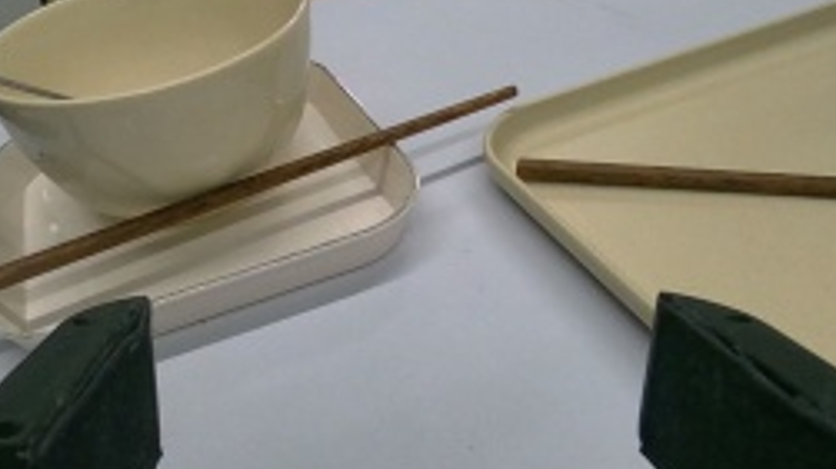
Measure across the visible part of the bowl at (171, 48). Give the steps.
Physical span ≈ 10.2 cm
Edges: (11, 135), (308, 36)
Span in pixels = sqrt((308 - 11)^2 + (135 - 36)^2) = 313 px
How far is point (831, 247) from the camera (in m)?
0.211
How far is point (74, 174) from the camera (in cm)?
23.7
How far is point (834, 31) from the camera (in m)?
0.302
